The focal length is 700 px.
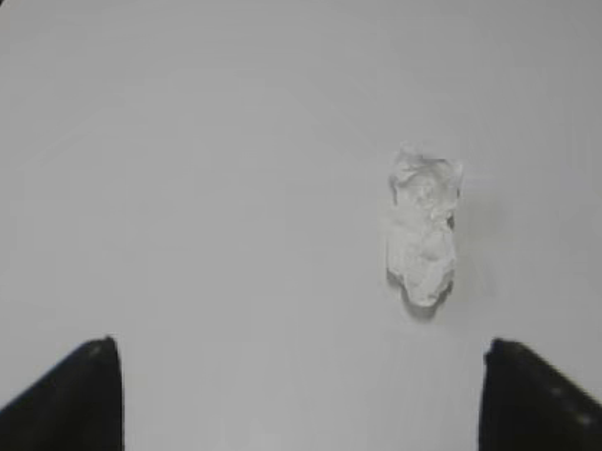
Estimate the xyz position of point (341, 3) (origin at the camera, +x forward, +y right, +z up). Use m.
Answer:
(0.569, 0.033, 0.181)

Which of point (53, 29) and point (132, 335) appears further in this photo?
point (53, 29)

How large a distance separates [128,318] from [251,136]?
155 millimetres

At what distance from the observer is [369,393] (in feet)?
1.216

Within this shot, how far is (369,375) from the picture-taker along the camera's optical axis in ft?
1.235

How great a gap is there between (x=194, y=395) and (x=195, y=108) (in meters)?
0.213

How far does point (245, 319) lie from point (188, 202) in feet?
0.301

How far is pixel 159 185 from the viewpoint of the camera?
44.8 centimetres

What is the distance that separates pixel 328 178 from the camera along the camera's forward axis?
18.03 inches

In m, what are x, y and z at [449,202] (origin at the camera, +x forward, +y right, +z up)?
(0.426, 0.090, 0.014)

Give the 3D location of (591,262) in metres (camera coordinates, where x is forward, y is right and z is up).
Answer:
(0.425, 0.173, -0.022)

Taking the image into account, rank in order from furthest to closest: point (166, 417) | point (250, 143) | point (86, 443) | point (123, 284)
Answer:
point (250, 143) > point (123, 284) > point (166, 417) > point (86, 443)

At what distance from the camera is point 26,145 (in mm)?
464

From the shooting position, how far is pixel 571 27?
0.561 m

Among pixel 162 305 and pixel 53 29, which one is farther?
pixel 53 29

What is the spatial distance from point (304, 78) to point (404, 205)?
0.466 feet

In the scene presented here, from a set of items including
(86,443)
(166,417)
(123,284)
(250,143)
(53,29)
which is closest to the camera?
(86,443)

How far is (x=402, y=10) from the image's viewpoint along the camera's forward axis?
1.860 ft

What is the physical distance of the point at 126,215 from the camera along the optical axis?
43.3 cm

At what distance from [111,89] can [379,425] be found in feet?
0.983

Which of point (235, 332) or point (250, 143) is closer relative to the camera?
point (235, 332)

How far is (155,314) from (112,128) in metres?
0.151

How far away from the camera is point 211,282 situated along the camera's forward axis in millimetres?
406
